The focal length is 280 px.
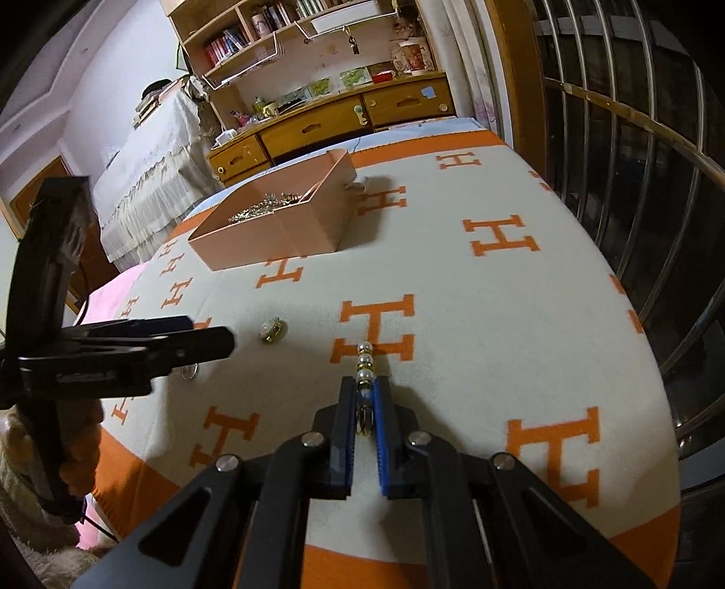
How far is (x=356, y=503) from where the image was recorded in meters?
0.098

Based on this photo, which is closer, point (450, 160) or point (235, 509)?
point (235, 509)

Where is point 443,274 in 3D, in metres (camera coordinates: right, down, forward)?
(0.049, -0.023, 0.165)

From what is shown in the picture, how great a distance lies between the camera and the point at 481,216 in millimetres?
189

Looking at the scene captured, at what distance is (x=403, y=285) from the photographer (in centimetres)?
16.9

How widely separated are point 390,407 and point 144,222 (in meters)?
1.977

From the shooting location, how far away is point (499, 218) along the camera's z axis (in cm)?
18.1

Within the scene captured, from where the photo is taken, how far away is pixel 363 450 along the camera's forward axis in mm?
112

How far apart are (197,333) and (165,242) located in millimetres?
514

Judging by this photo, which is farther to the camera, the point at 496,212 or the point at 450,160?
the point at 450,160

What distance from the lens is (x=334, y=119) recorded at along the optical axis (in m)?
0.922

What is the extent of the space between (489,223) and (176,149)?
162.2 centimetres

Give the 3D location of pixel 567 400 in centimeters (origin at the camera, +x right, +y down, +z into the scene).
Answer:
(9.0, 3.9, 9.3)

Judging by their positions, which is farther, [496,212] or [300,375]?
[496,212]

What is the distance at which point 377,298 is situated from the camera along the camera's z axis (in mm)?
169

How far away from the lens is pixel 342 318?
6.62 inches

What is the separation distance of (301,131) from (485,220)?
111.5cm

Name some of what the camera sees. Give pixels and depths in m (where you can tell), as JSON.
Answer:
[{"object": "wooden dresser", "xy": [339, 123], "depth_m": 0.930}, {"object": "metal window grille", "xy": [634, 136]}, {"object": "brooch", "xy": [271, 330], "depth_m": 0.175}]
